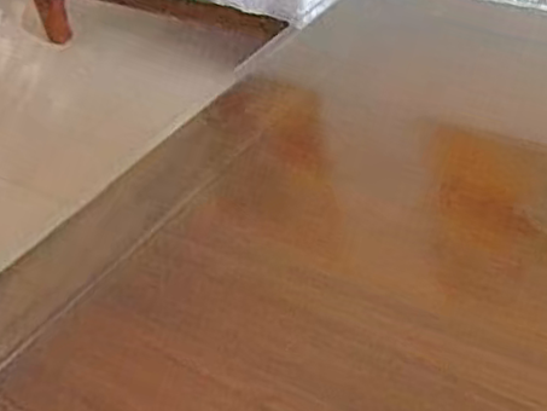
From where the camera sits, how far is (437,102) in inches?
34.74

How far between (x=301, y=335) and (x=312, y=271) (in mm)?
64

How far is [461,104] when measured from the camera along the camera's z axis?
0.88 metres

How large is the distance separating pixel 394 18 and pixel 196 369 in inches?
20.98

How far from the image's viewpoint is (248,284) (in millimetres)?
621

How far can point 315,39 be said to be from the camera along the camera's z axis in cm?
92.6

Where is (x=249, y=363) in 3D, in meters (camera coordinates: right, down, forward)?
(-0.014, 0.106, 0.565)

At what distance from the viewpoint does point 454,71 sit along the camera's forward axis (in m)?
0.90

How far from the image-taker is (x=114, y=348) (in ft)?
1.95

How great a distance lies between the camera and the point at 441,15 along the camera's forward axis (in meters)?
0.93

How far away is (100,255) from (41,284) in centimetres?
5.0

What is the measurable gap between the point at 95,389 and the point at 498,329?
275mm

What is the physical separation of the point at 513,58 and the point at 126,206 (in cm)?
47.0

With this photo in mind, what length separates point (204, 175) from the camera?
0.73 m

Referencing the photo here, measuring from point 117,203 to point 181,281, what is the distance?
120 millimetres

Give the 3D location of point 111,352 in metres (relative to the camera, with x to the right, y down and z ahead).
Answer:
(-0.111, 0.102, 0.592)

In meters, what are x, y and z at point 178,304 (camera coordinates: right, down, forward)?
(-0.068, 0.072, 0.617)

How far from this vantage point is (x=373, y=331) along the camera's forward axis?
0.57 meters
